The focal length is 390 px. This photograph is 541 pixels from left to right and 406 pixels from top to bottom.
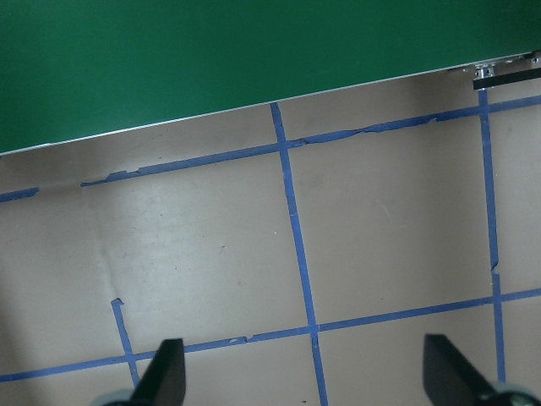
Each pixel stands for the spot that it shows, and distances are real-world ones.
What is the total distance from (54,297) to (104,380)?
0.137 metres

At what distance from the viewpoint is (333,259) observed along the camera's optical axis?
1.677 feet

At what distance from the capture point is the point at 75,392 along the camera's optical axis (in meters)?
0.551

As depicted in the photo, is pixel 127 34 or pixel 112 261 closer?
pixel 127 34

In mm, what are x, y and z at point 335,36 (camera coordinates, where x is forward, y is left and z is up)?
(380, -60, 161)

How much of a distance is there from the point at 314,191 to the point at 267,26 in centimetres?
20.3

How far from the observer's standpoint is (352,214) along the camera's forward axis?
500 mm

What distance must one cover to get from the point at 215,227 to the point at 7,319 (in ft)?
1.038

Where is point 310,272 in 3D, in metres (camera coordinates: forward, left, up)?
(0.515, -0.048, -0.093)

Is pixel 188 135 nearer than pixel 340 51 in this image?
No

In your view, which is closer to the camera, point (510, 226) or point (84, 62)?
point (84, 62)

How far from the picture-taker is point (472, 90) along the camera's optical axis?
470 millimetres

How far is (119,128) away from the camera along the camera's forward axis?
15.66 inches

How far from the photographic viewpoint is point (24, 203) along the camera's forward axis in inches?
19.68

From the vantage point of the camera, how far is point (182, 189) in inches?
19.50

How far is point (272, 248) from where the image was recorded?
20.04 inches

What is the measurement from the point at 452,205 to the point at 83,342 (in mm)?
526

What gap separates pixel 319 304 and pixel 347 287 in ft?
0.146

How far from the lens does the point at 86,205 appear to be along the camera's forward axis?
1.641 feet

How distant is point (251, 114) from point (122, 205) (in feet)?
0.657

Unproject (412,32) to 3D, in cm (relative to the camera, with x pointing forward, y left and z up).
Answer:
(37.9, -13.5, 16.5)
